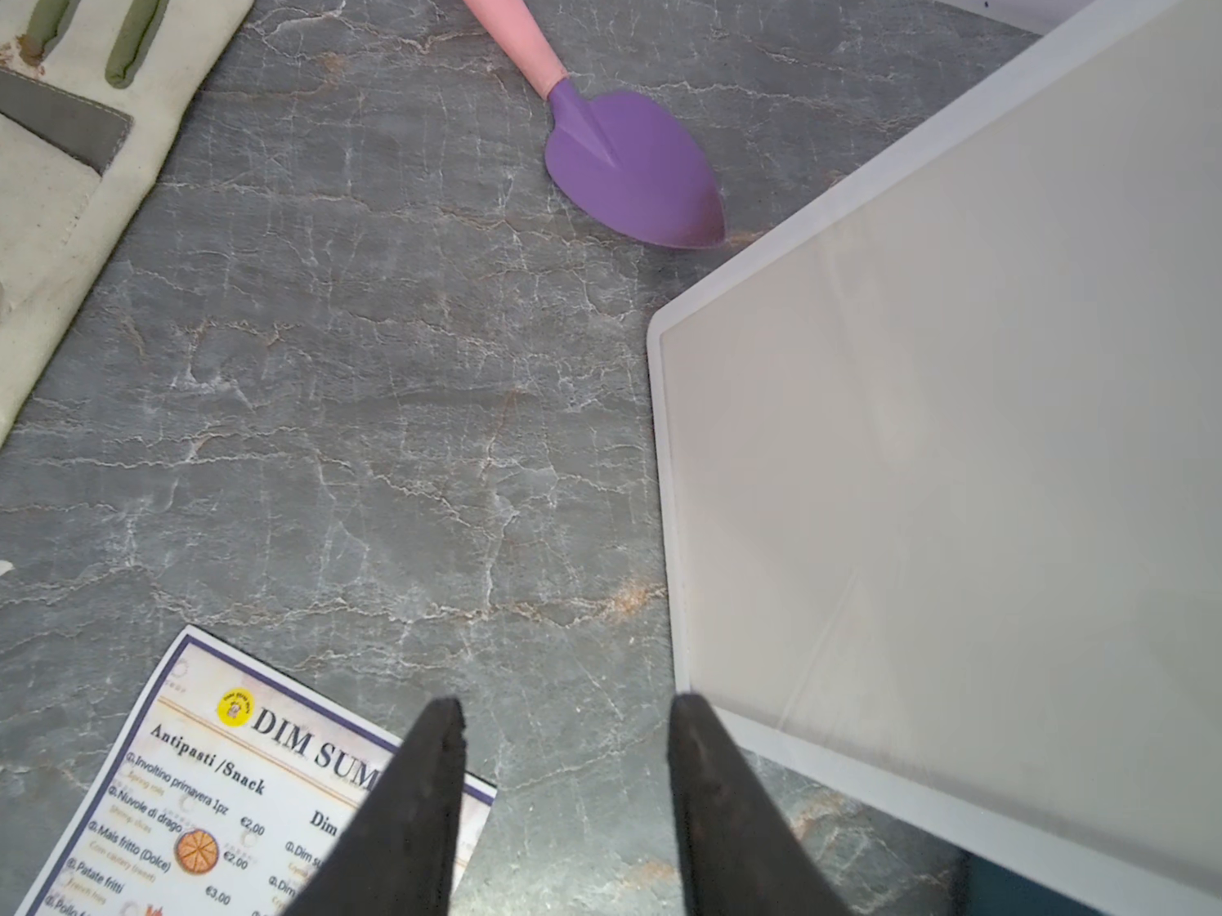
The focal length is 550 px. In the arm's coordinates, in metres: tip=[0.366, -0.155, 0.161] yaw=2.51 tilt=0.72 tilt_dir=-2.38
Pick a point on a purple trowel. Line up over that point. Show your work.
Purple trowel: at (631, 166)
Spot straight below the gripper: (504, 631)
Gap right in the image ≈ 0.059 m
Gap up in the image ≈ 0.209 m
Image right, in the arm's axes = (cos(yaw), sin(yaw)) = (cos(2.51), sin(2.51)) = (-0.807, 0.590)
Image up, in the arm's axes = (-sin(yaw), cos(yaw)) = (-0.590, -0.807)
Move = gap right * image right + gap up * image up = 0.059 * (-0.807, 0.590) + 0.209 * (-0.590, -0.807) = (-0.171, -0.134) m
Target = tip + move = (0.366, -0.155) + (-0.171, -0.134) = (0.195, -0.289) m
Distance to move = sqrt((-0.171)^2 + (-0.134)^2) = 0.217 m
Lined up before the move (within 0.02 m)? 0.217 >= 0.02, so no
